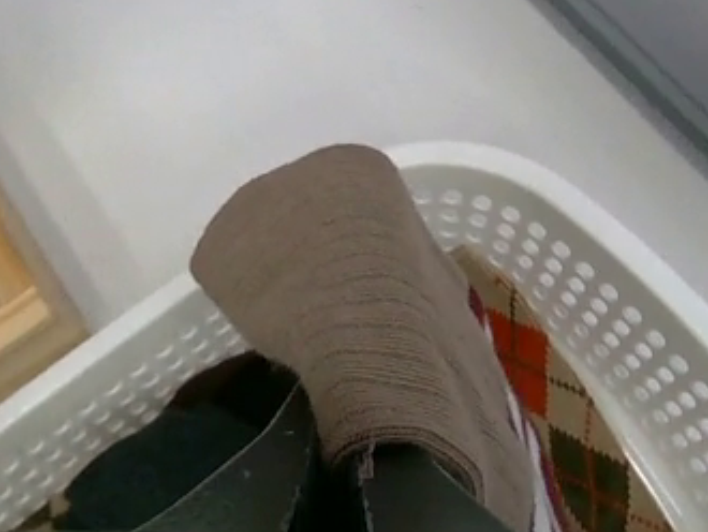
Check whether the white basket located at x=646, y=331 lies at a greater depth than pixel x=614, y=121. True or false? false
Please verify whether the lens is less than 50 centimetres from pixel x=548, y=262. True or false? true
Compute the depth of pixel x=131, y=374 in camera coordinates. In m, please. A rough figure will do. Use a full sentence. From the viewpoint of this photo, pixel x=131, y=374 is 0.31 metres away.
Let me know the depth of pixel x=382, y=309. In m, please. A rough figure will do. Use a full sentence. Pixel x=382, y=309 lies at roughly 0.12 metres from the camera.
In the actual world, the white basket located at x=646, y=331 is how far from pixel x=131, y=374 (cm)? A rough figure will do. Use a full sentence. The distance from the white basket located at x=646, y=331 to pixel x=131, y=374 is 19 centimetres.
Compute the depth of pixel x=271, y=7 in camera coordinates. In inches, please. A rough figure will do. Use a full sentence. Pixel x=271, y=7 has a depth from the camera of 17 inches.
